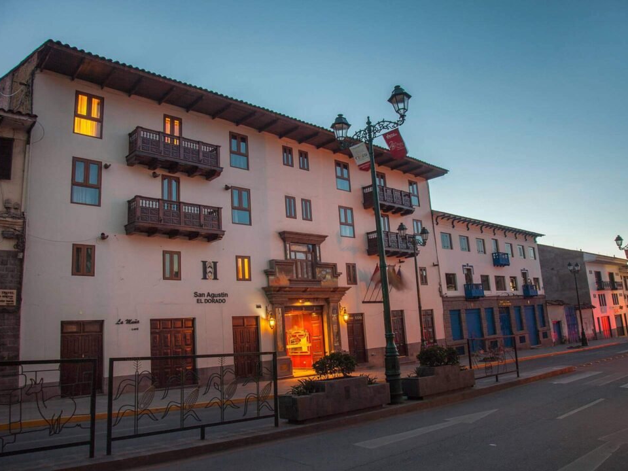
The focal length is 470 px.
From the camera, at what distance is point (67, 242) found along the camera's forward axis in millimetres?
18226

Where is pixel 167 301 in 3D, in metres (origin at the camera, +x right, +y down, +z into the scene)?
(-6.36, 2.89, 20.55)

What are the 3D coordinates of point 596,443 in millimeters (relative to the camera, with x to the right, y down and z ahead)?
(4446, 3274, 7385)

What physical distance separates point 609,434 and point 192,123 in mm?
20778

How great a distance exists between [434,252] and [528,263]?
629 inches

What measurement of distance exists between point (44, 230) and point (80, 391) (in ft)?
34.8

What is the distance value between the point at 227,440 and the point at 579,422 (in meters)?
6.61

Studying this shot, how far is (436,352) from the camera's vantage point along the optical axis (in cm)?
1296

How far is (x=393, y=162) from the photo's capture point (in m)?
33.0

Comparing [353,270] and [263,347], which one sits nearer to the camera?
[263,347]

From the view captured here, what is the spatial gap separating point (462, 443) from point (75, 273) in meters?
15.8

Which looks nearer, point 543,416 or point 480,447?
point 480,447

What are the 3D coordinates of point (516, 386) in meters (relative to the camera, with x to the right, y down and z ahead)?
(6.49, 4.83, 15.07)

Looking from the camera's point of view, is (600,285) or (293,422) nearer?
(293,422)

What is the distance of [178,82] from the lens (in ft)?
69.0

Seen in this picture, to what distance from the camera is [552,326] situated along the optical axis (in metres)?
45.8

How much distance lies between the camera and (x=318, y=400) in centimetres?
968

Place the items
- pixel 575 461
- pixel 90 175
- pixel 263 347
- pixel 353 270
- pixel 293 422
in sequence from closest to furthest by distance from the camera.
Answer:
pixel 575 461
pixel 293 422
pixel 90 175
pixel 263 347
pixel 353 270

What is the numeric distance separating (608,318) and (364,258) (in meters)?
41.9

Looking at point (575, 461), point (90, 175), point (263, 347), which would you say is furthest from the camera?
point (263, 347)

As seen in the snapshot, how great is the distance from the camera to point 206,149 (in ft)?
73.6

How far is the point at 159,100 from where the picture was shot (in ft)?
72.2

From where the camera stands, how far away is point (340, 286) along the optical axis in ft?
89.4
